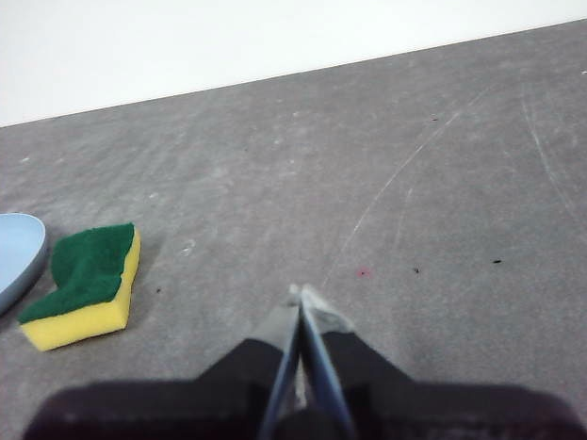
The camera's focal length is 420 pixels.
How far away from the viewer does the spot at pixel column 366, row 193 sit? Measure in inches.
I'd estimate 15.3 inches.
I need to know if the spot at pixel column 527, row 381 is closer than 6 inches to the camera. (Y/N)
N
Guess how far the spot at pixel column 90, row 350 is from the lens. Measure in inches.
About 11.8 inches.
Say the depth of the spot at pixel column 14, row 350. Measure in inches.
It's roughly 12.4 inches from the lens.
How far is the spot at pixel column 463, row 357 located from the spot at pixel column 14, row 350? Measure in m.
Just about 0.309 meters.
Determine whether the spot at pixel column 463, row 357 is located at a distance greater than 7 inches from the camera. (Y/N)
Y
